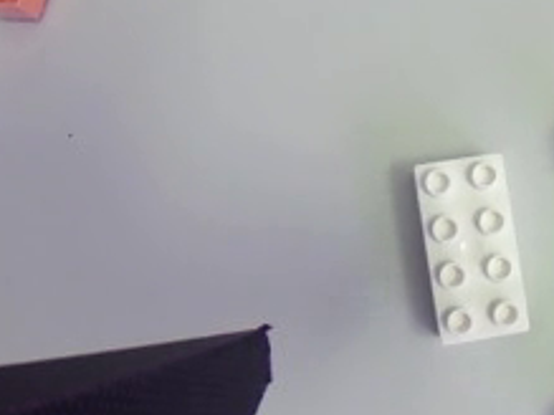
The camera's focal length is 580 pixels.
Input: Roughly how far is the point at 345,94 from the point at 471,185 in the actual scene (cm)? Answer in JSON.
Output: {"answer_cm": 6.4}
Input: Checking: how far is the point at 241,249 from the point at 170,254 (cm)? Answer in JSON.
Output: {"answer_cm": 3.1}
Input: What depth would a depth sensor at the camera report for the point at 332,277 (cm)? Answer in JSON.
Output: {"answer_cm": 21.6}
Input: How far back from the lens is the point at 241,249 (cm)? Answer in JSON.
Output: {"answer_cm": 22.6}
